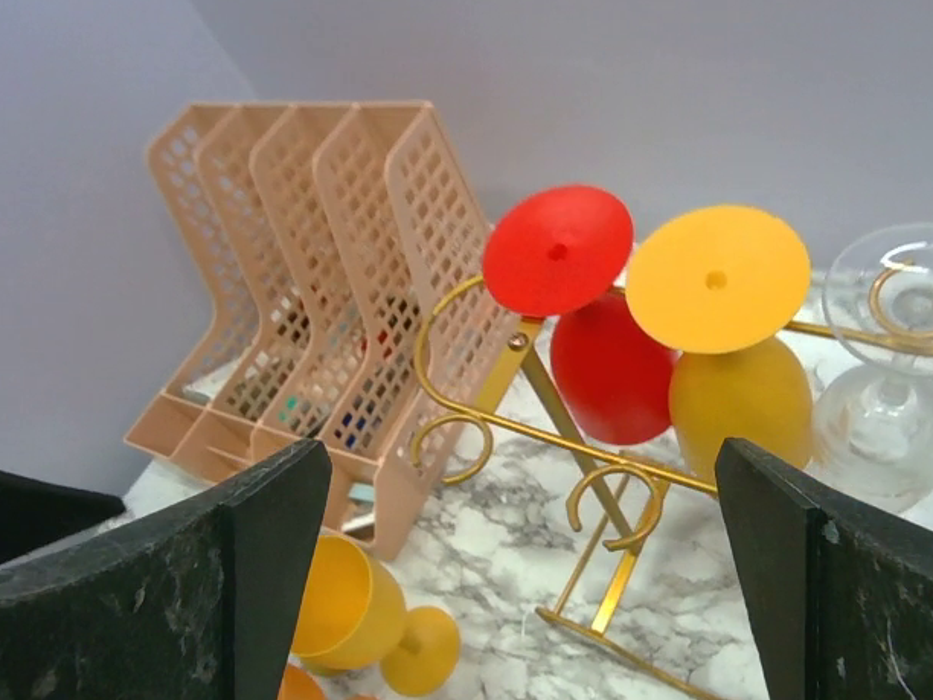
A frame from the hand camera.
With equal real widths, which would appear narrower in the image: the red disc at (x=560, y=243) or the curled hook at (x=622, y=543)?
The curled hook.
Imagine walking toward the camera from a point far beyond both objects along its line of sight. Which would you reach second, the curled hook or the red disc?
The red disc.
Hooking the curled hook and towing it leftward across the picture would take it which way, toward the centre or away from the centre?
Toward the centre.
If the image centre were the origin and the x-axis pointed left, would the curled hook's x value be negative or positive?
Negative.
